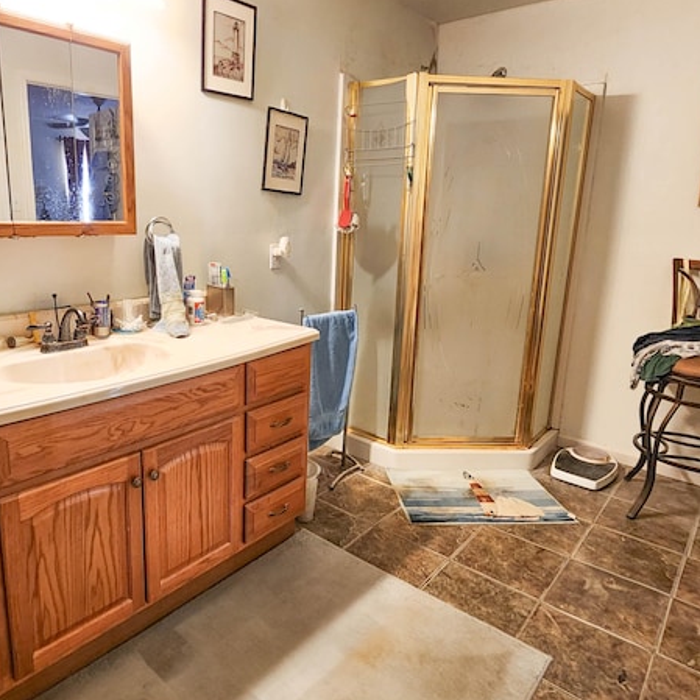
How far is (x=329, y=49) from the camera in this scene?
2.54 meters

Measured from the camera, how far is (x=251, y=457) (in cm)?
181

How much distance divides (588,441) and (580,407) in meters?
0.19

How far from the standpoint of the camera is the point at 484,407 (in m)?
2.91

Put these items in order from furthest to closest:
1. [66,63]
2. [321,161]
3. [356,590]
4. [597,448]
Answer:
[597,448] > [321,161] > [356,590] > [66,63]

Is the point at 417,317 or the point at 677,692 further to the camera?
the point at 417,317

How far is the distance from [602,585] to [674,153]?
199cm

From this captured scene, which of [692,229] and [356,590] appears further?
[692,229]

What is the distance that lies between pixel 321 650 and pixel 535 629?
697mm

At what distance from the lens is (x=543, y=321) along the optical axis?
2.82 metres

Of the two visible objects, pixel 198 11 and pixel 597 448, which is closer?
pixel 198 11

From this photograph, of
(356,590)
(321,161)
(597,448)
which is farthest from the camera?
(597,448)

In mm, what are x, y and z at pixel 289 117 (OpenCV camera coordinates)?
(-282, -1052, 2412)

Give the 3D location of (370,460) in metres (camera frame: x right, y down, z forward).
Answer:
(0.10, 0.58, 2.90)

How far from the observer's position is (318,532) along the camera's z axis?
2.23 metres

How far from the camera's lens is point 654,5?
2.66 meters

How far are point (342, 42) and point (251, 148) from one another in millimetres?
795

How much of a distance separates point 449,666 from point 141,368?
1.25 m

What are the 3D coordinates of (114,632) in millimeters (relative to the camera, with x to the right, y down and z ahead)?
(-695, 829, 1539)

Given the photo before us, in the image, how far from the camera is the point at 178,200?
203 centimetres

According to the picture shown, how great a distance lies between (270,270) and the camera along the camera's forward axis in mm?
2513

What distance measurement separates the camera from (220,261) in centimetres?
225

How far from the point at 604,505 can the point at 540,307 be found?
0.96 m
